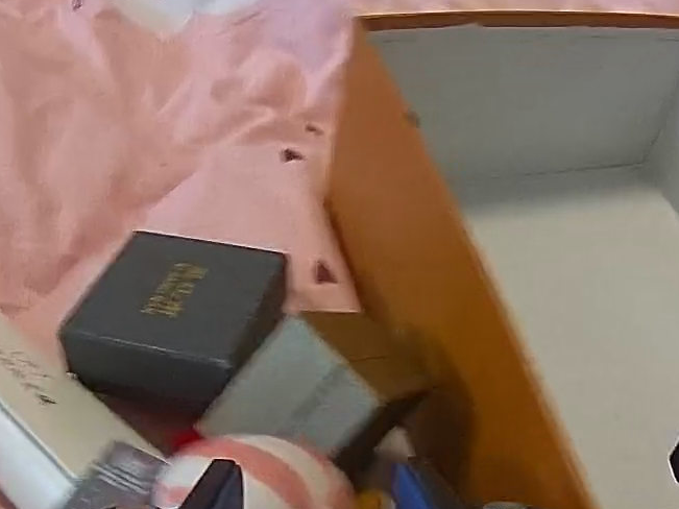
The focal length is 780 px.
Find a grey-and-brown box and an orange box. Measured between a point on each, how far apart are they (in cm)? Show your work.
Grey-and-brown box: at (307, 389), depth ≈ 24.8 cm
Orange box: at (390, 180), depth ≈ 30.6 cm
Gap across the image ≈ 8.2 cm
Depth gap = 30.6 − 24.8 = 5.8 cm
Distance = √(gap across the image² + depth gap²) = √(8.2² + 5.8²) = 10.0 cm
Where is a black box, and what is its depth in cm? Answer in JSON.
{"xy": [176, 316], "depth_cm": 28.8}
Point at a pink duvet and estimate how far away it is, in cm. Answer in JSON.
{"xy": [4, 14], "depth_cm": 44.4}
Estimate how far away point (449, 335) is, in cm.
27.1
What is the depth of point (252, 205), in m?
0.369
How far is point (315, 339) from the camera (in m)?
0.251
